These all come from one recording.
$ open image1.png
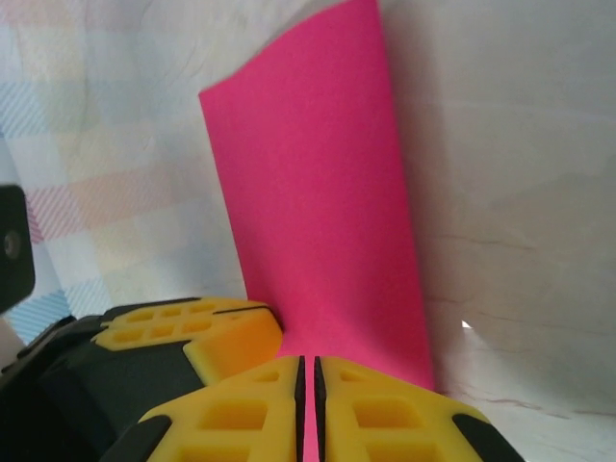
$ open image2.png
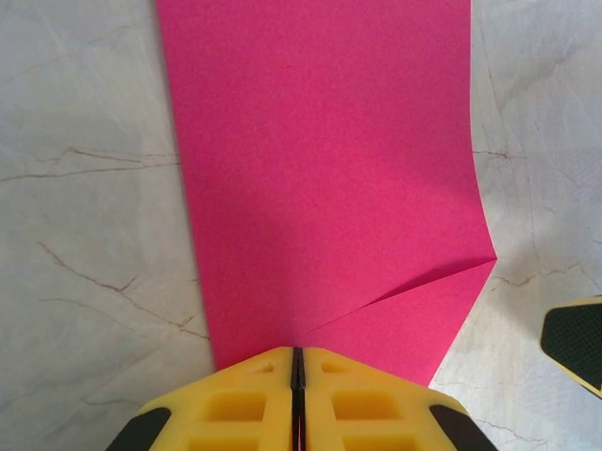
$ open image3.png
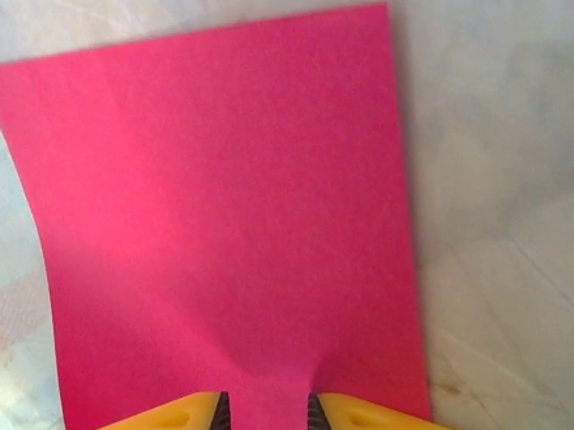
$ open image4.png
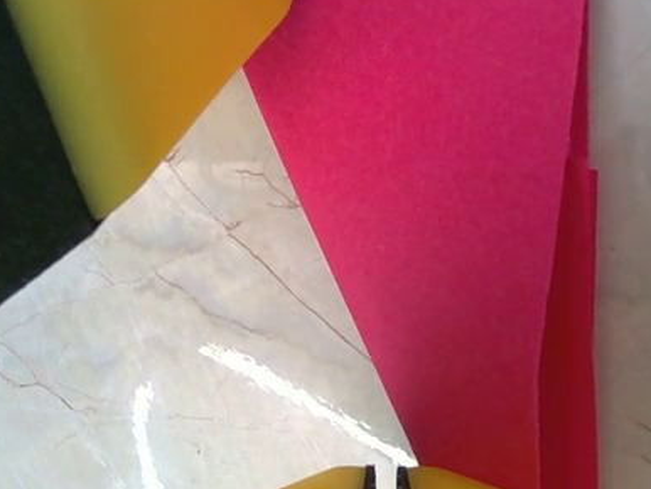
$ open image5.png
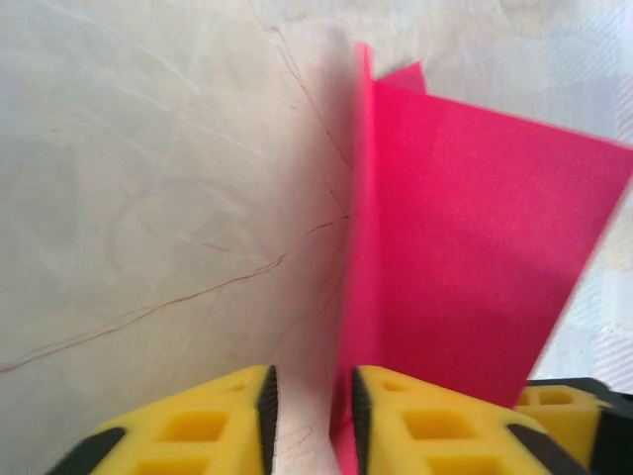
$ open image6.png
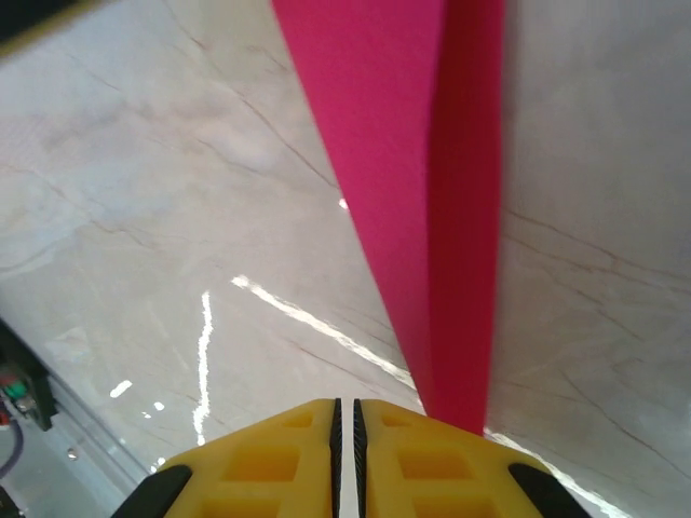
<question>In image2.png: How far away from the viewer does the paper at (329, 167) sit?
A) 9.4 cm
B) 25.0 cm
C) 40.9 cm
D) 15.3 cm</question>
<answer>A)</answer>
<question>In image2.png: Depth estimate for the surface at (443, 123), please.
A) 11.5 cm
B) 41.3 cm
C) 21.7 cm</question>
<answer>A)</answer>
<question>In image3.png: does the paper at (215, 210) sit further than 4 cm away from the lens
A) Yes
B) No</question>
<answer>A)</answer>
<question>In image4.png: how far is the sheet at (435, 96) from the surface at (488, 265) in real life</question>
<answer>2.0 cm.</answer>
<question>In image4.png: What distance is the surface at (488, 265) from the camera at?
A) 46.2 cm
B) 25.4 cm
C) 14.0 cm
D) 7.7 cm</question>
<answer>D)</answer>
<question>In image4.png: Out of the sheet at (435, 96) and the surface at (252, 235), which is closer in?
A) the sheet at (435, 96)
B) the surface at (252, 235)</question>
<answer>A)</answer>
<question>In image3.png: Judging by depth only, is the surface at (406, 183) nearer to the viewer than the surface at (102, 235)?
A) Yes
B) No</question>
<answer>A)</answer>
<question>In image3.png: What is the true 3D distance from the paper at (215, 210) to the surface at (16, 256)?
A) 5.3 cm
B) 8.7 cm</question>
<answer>B)</answer>
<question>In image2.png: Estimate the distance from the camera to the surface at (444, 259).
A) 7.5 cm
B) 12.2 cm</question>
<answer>B)</answer>
